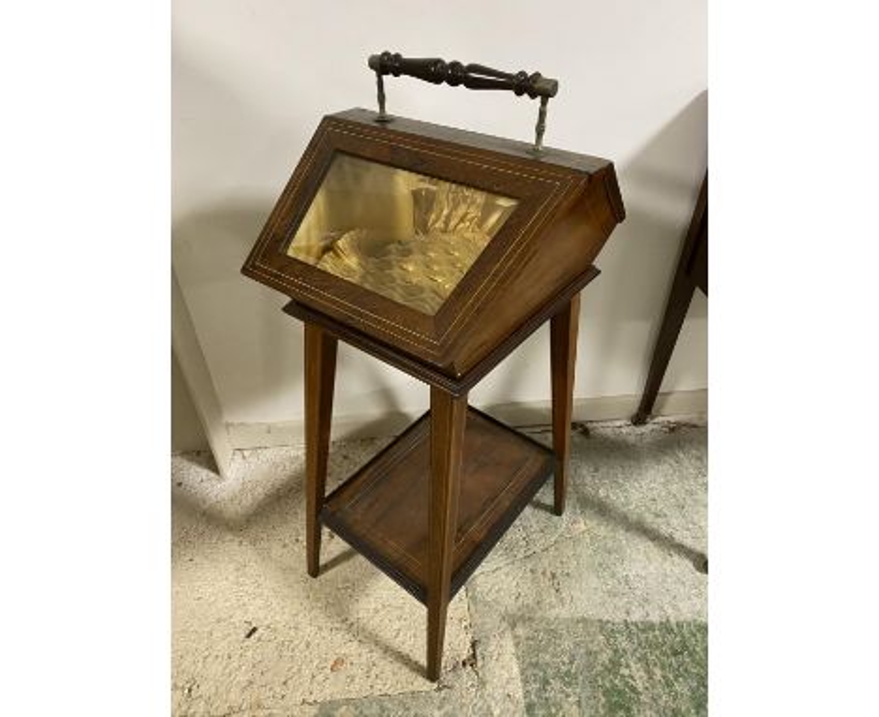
1. Depth check: is the tapered square leg at (x=442, y=511) in front of the wooden frame of case from the camera's point of view? Format: JSON
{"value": false}
2. From the camera, how far is the surface at (x=693, y=579), in cm? Format: JSON
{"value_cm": 135.5}
3. Estimate depth: the surface at (x=466, y=218). I need it in cm. Format: JSON
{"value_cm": 88.0}
4. What's the distance to the surface at (x=521, y=479) from the camera position, in cm? Format: JSON
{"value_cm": 133.7}
